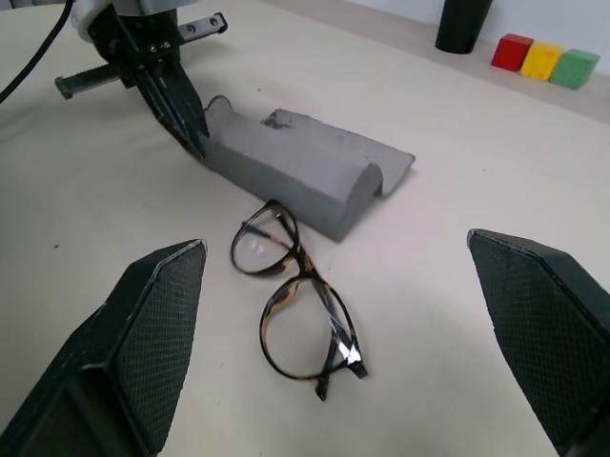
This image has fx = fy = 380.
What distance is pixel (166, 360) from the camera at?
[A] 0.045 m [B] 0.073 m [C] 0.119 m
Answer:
[B] 0.073 m
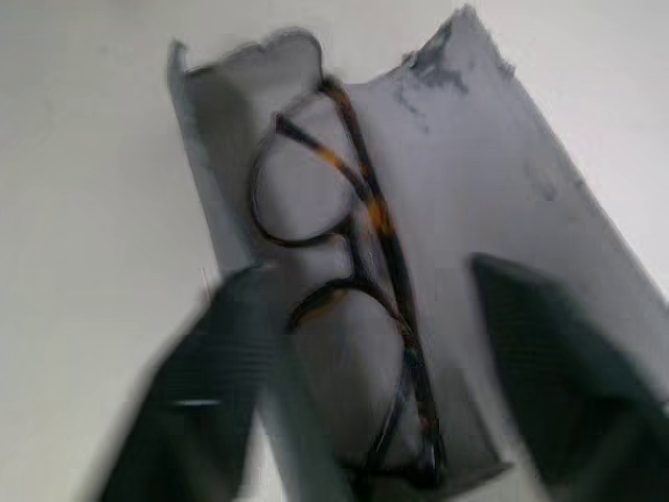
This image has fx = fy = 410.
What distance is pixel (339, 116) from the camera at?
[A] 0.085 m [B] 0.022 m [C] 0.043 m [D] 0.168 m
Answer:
[D] 0.168 m
